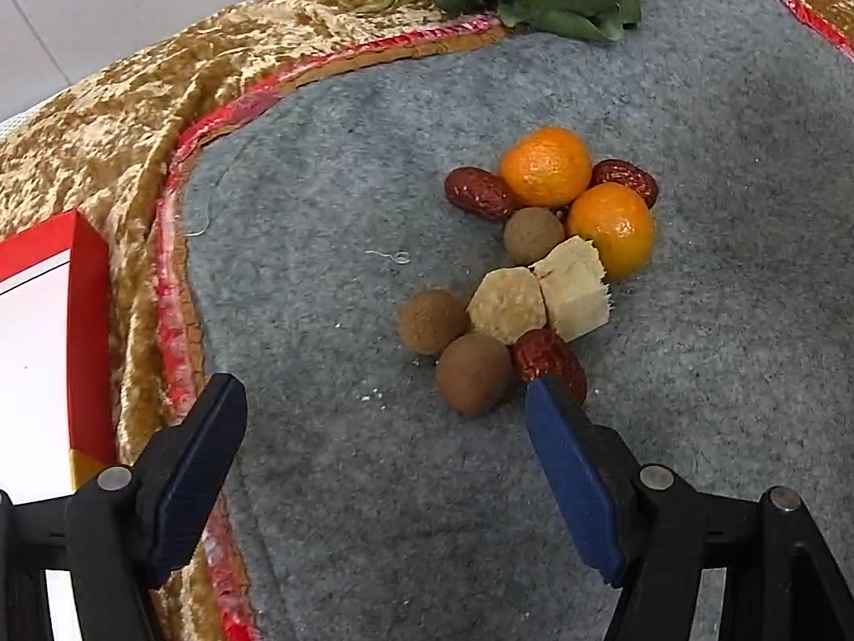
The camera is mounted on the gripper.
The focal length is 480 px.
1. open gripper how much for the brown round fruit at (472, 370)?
Somewhere near 23 mm.
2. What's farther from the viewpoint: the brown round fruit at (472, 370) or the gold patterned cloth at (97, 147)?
The gold patterned cloth.
